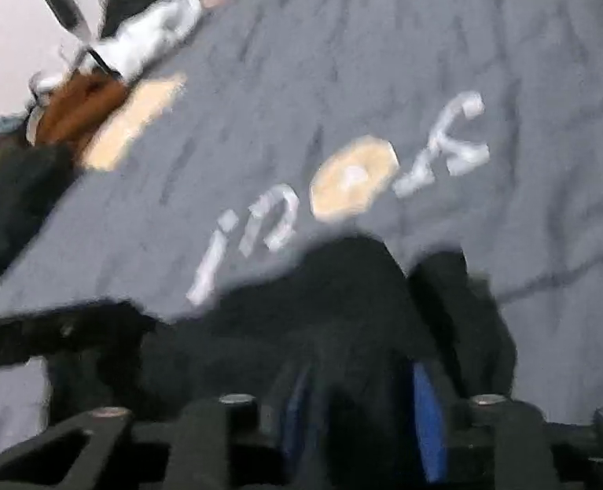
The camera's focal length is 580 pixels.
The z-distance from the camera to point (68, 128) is 85.9 centimetres.
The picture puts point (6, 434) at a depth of 39.0 centimetres.
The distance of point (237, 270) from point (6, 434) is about 23.6 centimetres.
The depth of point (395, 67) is 40.5 centimetres.
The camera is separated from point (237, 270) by 33.9 centimetres.
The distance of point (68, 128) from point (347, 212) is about 69.6 centimetres.
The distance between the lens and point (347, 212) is 31.0 centimetres.
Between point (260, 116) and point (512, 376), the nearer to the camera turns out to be point (512, 376).
